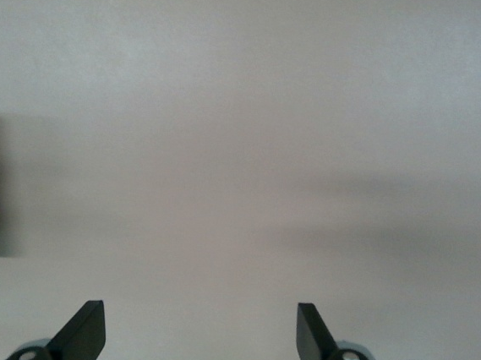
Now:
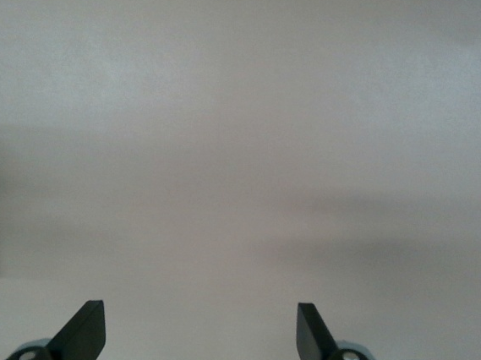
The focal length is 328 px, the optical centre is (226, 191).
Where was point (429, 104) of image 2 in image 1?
[466, 79]
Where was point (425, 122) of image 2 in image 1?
[461, 99]
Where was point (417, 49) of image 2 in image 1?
[456, 18]
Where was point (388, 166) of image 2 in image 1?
[418, 147]
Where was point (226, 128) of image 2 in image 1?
[248, 107]
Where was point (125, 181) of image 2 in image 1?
[144, 162]
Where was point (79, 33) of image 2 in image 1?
[95, 8]
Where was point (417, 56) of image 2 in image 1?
[455, 25]
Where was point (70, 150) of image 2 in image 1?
[89, 131]
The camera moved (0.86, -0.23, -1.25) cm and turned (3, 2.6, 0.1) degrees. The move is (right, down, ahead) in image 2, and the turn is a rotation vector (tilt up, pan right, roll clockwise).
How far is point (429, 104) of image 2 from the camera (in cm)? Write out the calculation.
In image 1: (466, 79)
Lens distortion: small
With the camera's turn undone = (466, 79) rotated by (-3, -2.6, -0.1) degrees = (440, 101)
Parallax in x = 440 - 429 = 11 px
Pixels from centre = 440 - 226 = 214 px
Depth = (focal length * move right - pixels from centre * move ahead) / parallax = (328 * 0.86 - 214 * (-1.25)) / 11 = (282.08 - (-267.5)) / 11 = 549.58 / 11 = 50.0 cm
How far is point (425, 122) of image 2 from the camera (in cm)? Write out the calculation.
In image 1: (461, 99)
Lens distortion: small
With the camera's turn undone = (461, 99) rotated by (-3, -2.6, -0.1) degrees = (436, 119)
Parallax in x = 436 - 425 = 11 px
Pixels from centre = 436 - 226 = 210 px
Depth = (focal length * move right - pixels from centre * move ahead) / parallax = (328 * 0.86 - 210 * (-1.25)) / 11 = (282.08 - (-262.5)) / 11 = 544.58 / 11 = 49.5 cm
